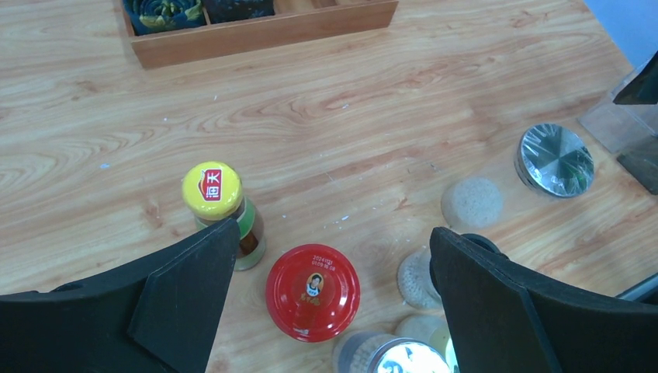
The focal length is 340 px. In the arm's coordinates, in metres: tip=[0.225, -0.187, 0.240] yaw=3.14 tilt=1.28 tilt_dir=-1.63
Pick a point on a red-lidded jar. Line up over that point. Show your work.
Red-lidded jar: at (311, 291)
Where the gripper would land: (312, 267)
Offset right in the image ≈ 0.001 m
Offset up in the image ≈ -0.016 m
Image right, in the arm's axes = (cos(yaw), sin(yaw)) = (cos(3.14), sin(3.14)) = (-1.000, 0.002)
Image up, in the arm's axes = (-sin(yaw), cos(yaw)) = (-0.002, -1.000)
Move = offset right × image right + offset up × image up = 0.001 × (-1.000, 0.002) + (-0.016) × (-0.002, -1.000) = (-0.001, 0.016) m
Target = tip + move = (0.225, -0.187) + (-0.001, 0.016) = (0.224, -0.171) m
Distance to move = √((-0.001)² + 0.016²) = 0.016 m
Lined up already (within 0.02 m)? 0.016 < 0.02, so yes
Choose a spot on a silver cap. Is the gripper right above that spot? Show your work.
Silver cap: at (554, 162)
Where the gripper would land: (312, 267)
Offset right in the image ≈ 0.197 m
Offset up in the image ≈ 0.090 m
Image right, in the arm's axes = (cos(yaw), sin(yaw)) = (cos(3.14), sin(3.14)) = (-1.000, 0.002)
Image up, in the arm's axes = (-sin(yaw), cos(yaw)) = (-0.002, -1.000)
Move = offset right × image right + offset up × image up = 0.197 × (-1.000, 0.002) + 0.090 × (-0.002, -1.000) = (-0.197, -0.090) m
Target = tip + move = (0.225, -0.187) + (-0.197, -0.090) = (0.028, -0.277) m
Distance to move = √((-0.197)² + (-0.090)²) = 0.217 m
Lined up (within 0.02 m)? 0.217 ≥ 0.02, so no
